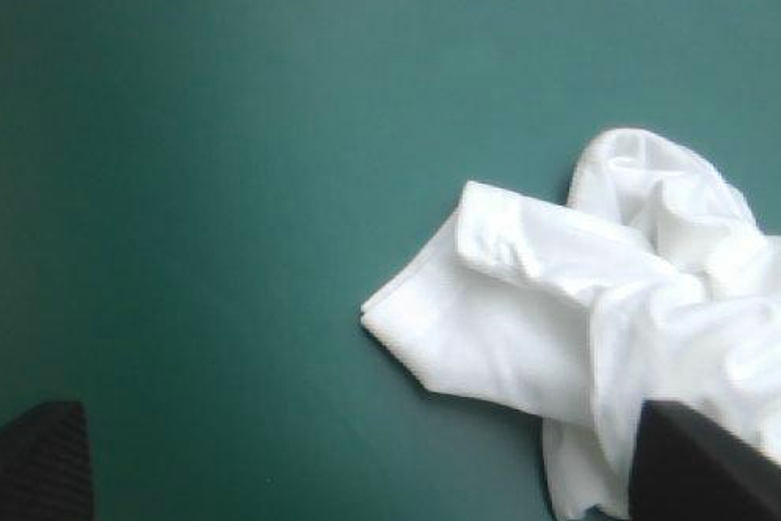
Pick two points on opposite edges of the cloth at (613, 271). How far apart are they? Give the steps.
Actual size ≈ 16.2 cm
Opposite edges: (611, 131), (619, 517)
Size in pixels = √((619 − 611)² + (517 − 131)²) = 386 px
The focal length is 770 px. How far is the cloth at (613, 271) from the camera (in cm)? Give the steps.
Depth = focal length × actual size / size in pixels = 770 × 16.2 / 386 = 32.3 cm
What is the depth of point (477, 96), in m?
0.35
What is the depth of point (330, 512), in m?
0.30
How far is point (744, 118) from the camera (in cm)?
34.9
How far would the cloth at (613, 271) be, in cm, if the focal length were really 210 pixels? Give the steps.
Depth = focal length × actual size / size in pixels = 210 × 16.2 / 386 = 8.8 cm
